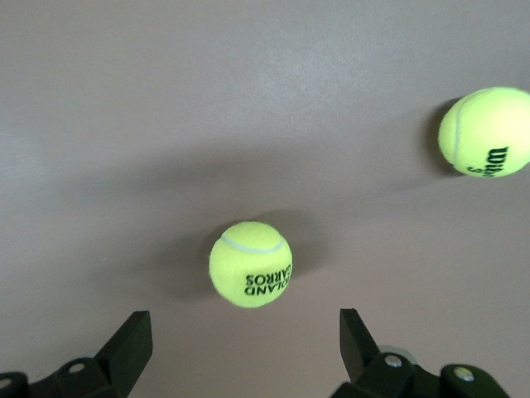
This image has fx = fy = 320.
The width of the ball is 6.6cm.
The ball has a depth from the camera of 23.8cm.
